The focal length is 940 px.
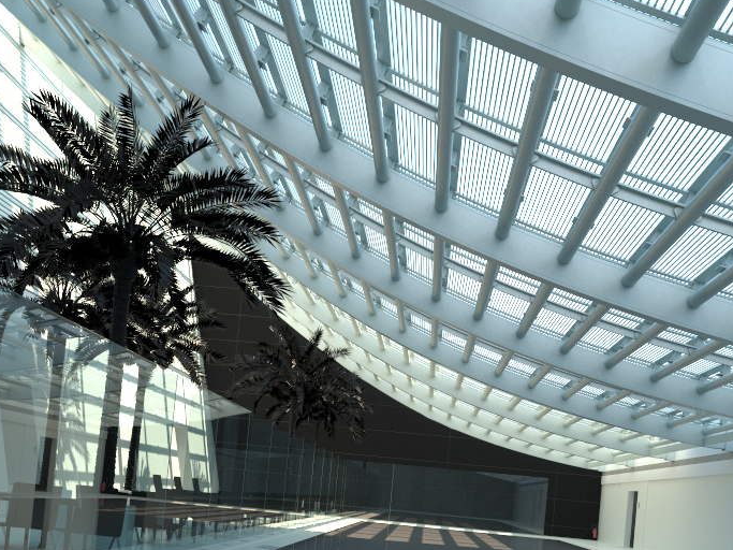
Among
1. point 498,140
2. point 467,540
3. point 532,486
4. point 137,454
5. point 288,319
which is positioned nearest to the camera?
point 498,140

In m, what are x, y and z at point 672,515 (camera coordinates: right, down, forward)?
(10.09, 7.79, 29.93)

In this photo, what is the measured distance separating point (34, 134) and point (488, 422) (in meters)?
19.6

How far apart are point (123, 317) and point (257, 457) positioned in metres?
6.68

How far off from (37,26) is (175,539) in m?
12.9

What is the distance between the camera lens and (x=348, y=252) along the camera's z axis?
2019 cm

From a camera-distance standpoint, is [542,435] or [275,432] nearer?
[275,432]

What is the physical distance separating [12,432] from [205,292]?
37922 millimetres

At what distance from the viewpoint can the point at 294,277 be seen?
26425 mm

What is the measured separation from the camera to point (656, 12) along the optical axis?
7.89 meters

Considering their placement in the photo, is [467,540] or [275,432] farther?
[467,540]

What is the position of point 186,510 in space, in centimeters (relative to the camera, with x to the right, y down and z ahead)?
(-286, 368, 1440)

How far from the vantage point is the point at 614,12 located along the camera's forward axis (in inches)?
307

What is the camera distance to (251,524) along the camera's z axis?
1994 cm

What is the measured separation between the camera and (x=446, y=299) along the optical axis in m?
19.8

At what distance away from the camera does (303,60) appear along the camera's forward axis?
1154 cm

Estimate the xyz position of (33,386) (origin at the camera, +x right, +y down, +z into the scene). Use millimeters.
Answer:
(-3129, 1034, 8768)

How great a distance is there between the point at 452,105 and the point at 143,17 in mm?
5635

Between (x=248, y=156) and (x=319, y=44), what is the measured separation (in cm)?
854

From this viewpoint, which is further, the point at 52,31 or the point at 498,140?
the point at 52,31

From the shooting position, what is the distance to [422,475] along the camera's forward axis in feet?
138

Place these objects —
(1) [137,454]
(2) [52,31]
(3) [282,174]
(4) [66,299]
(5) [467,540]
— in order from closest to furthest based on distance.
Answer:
(1) [137,454] < (3) [282,174] < (4) [66,299] < (2) [52,31] < (5) [467,540]

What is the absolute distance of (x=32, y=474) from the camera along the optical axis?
875cm
